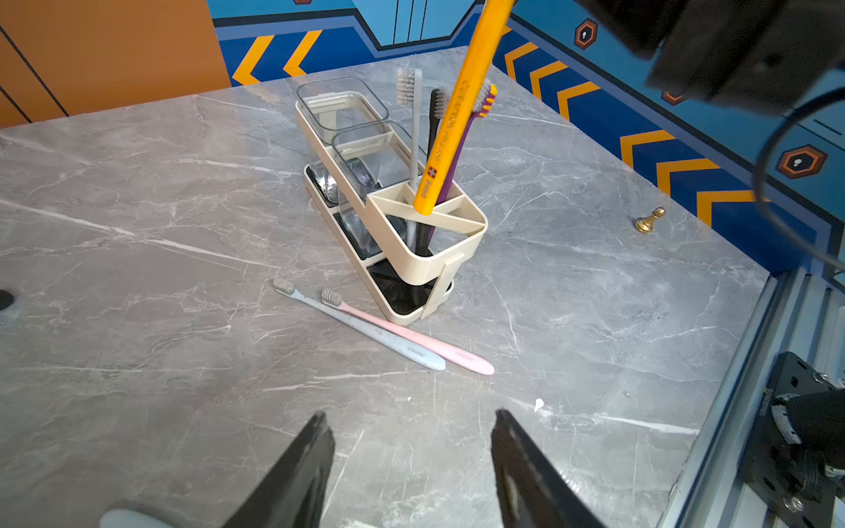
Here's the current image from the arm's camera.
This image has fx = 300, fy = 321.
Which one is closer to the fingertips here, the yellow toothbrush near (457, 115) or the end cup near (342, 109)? yellow toothbrush
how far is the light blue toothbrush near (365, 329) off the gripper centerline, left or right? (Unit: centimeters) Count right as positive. -4.6
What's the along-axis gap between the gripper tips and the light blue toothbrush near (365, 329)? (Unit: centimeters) 16.5
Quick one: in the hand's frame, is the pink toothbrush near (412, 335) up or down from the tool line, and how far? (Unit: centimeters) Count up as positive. -10.9
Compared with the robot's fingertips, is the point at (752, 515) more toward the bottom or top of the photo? bottom
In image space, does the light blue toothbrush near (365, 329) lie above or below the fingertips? above
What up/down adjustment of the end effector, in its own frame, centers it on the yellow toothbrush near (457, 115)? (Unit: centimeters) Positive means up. 8.0
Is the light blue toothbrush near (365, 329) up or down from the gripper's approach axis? down
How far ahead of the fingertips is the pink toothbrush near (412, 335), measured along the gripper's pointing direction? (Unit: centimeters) 16.8
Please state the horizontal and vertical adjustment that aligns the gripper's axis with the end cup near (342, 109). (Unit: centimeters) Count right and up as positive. (-7.8, 7.8)
